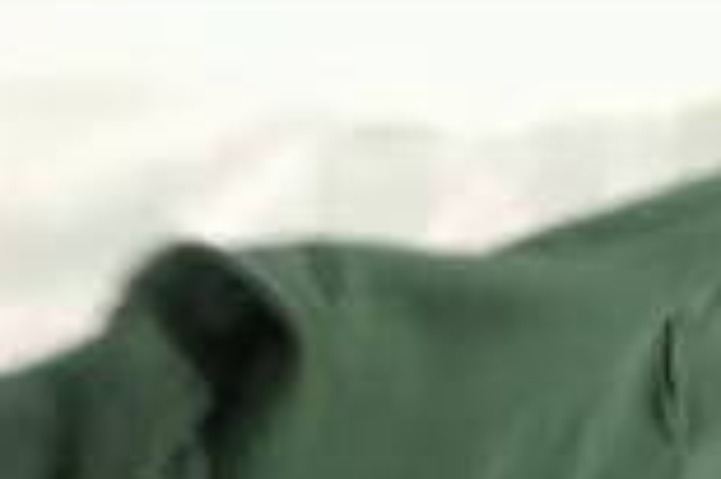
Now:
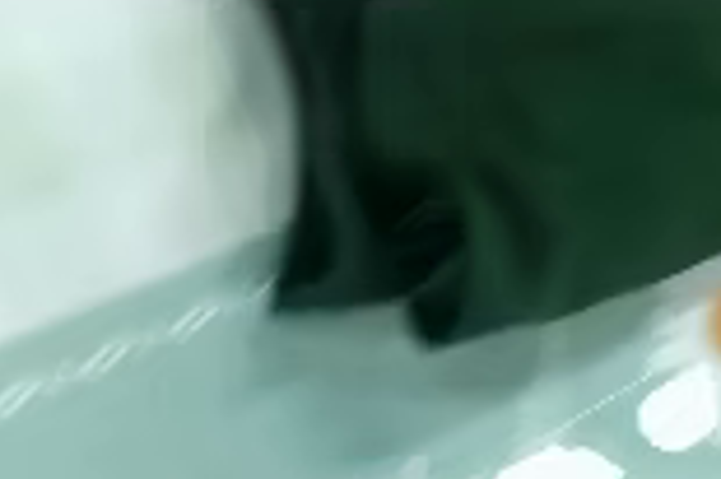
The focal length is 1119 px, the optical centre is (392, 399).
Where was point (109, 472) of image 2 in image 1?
out of view
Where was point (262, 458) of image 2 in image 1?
out of view
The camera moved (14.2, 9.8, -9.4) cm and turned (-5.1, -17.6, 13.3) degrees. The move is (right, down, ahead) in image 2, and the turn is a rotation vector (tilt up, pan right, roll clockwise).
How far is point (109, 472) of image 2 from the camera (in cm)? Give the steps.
Match in image 1: out of view, so can't triangulate
Depth by eye ≈ 37.5 cm
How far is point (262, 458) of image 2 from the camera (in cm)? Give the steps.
Match in image 1: out of view, so can't triangulate
Depth by eye ≈ 40.6 cm
